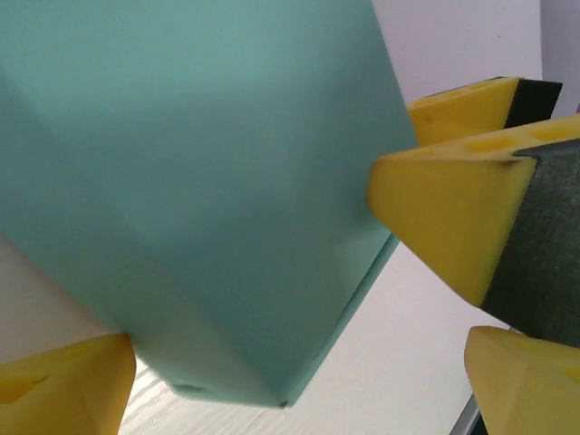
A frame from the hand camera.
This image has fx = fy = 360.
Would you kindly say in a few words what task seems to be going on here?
Handling a teal, box-like object
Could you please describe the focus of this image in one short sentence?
The image is rather soft, with the close-up surfaces looking blurry.
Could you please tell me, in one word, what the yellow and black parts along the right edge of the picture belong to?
Gripper
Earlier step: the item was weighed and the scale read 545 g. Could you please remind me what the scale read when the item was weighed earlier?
It read 545 g
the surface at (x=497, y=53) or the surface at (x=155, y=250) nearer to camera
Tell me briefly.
That's the surface at (x=155, y=250).
